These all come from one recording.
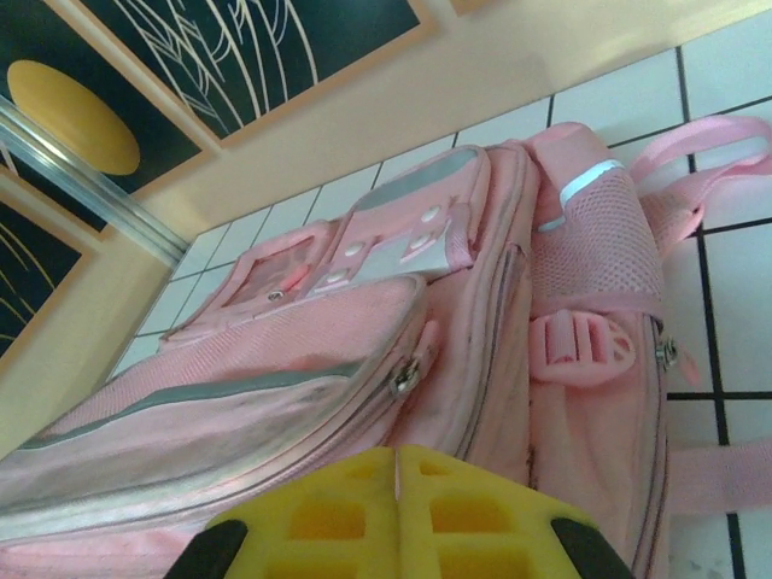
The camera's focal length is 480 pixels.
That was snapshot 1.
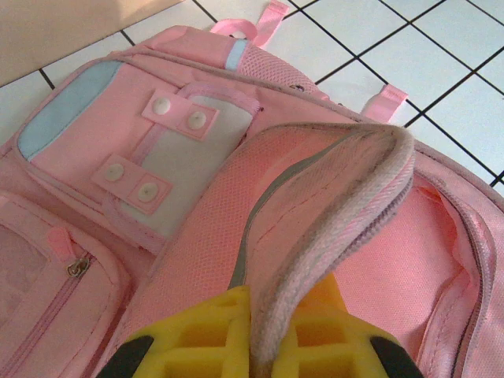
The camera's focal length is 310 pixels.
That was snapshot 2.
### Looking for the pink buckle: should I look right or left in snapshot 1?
Right.

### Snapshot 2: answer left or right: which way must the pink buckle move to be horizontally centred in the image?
Right.

